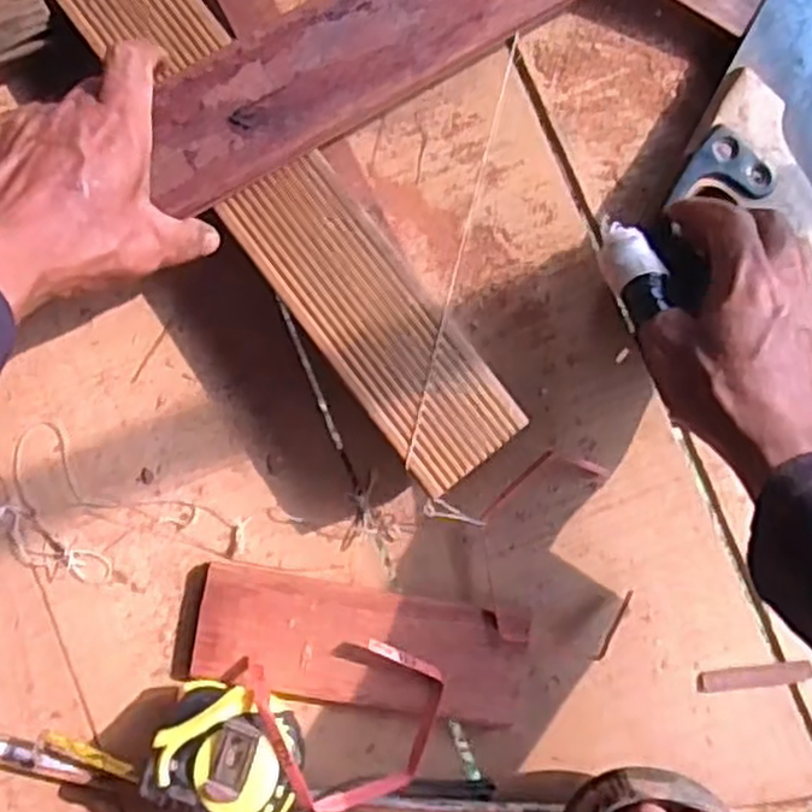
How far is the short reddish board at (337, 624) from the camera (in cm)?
48.2
